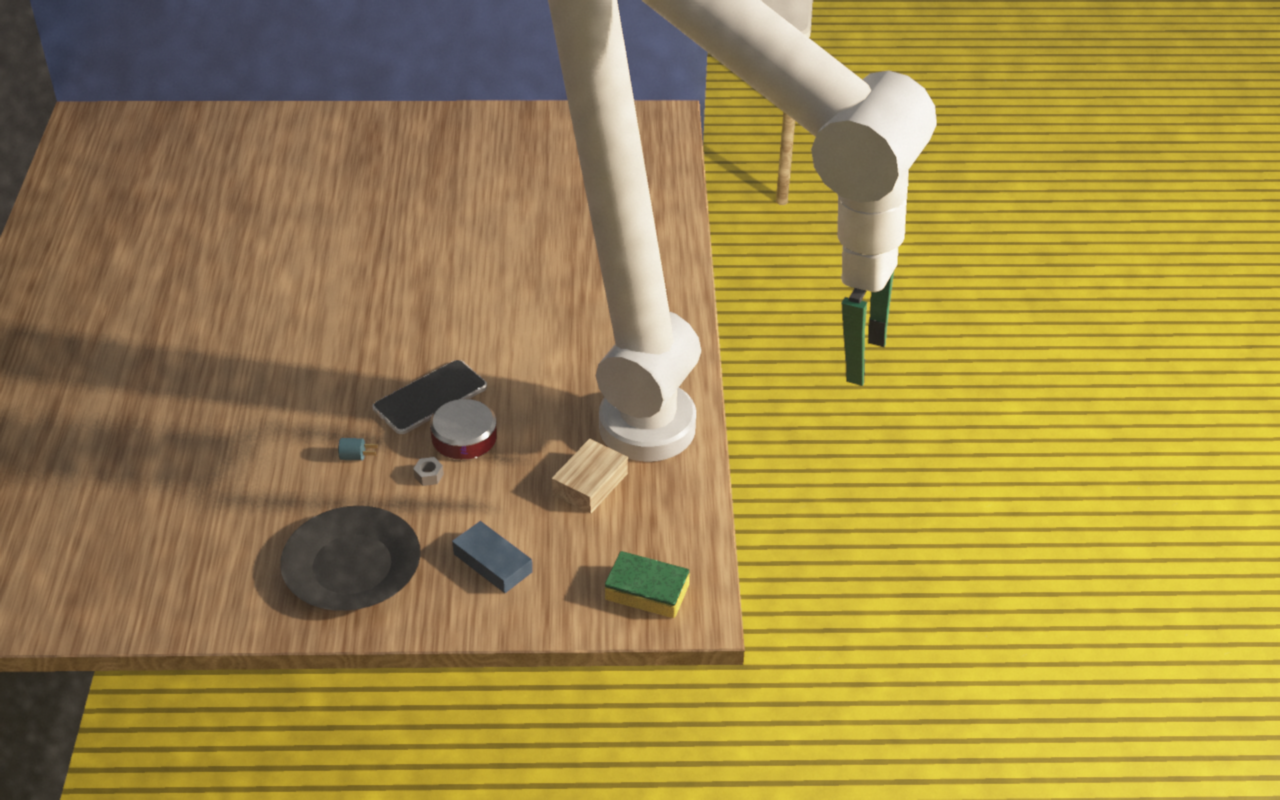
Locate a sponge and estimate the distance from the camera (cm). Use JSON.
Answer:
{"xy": [647, 584], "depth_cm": 195.8}

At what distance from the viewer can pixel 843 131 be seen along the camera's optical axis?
1674mm

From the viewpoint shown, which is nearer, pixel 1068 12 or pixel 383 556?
pixel 383 556

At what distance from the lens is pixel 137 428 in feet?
7.146

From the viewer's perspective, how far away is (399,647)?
1.923m

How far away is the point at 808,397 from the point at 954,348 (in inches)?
14.10

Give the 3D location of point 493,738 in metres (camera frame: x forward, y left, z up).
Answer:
(2.819, 0.247, -0.572)

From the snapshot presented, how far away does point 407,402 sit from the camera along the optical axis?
7.244 ft

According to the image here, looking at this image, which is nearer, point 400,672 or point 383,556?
point 383,556

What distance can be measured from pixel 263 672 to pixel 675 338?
1219 mm

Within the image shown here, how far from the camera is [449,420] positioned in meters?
2.146

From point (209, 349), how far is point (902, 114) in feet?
3.515

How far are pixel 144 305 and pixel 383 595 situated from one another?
0.670 meters

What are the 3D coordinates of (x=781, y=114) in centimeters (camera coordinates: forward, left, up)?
(418.6, -35.5, 71.6)

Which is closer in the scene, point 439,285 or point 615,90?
point 615,90

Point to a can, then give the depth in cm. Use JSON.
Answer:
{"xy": [463, 429], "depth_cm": 213.4}

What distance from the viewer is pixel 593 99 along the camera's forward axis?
183.5 centimetres

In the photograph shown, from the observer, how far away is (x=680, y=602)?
77.49 inches

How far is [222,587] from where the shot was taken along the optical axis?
1.985 metres
